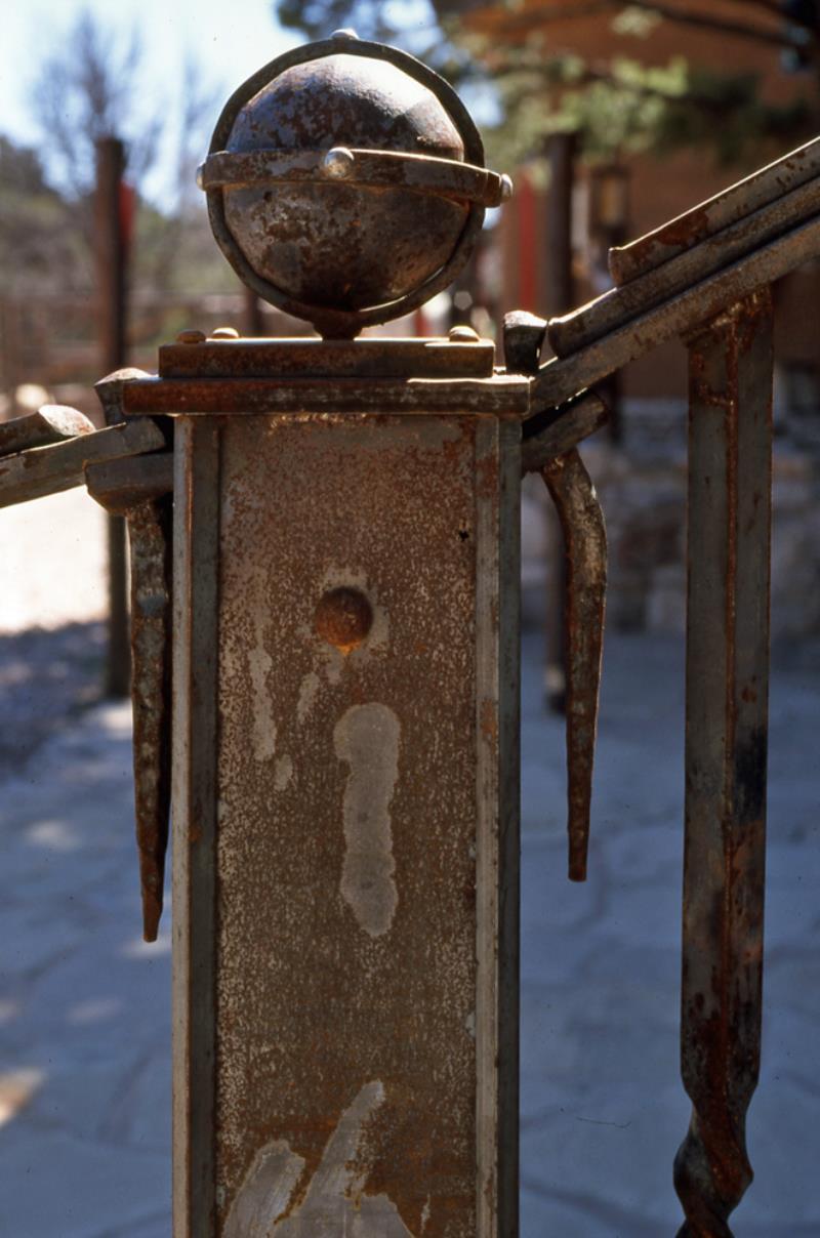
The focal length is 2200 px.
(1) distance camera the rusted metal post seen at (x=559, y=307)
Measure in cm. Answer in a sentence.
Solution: In this image, the depth of the rusted metal post seen at (x=559, y=307) is roughly 385.9 cm.
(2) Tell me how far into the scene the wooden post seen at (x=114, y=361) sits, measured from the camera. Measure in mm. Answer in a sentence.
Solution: The estimated depth of the wooden post seen at (x=114, y=361) from the camera is 4042 mm.
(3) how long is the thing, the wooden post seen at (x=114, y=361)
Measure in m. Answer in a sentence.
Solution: Lengthwise, the wooden post seen at (x=114, y=361) comes in at around 1.018 m.
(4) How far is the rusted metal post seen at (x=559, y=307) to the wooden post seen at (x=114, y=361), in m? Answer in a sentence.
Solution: The wooden post seen at (x=114, y=361) lies at a distance from the rusted metal post seen at (x=559, y=307) of about 0.830 m.
